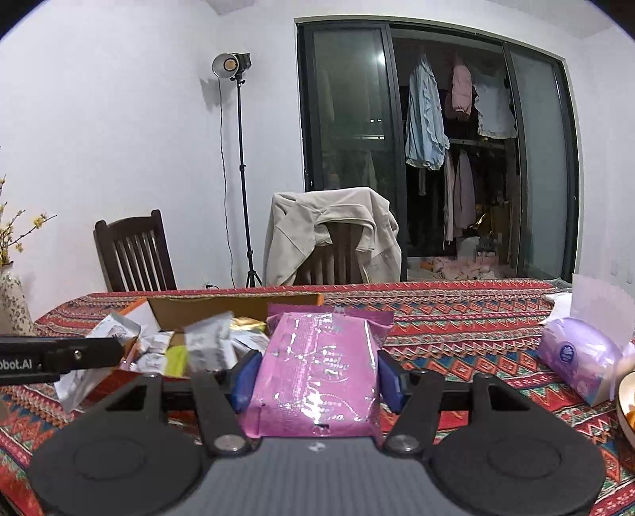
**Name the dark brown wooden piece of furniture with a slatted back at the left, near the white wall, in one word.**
Chair

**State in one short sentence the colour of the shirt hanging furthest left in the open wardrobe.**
The shirt is light blue.

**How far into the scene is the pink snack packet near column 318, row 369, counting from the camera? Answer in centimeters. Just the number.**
12

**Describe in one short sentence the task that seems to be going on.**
The gripper is holding a shiny pink packet above the table, seemingly to move it.

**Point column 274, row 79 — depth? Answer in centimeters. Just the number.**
162

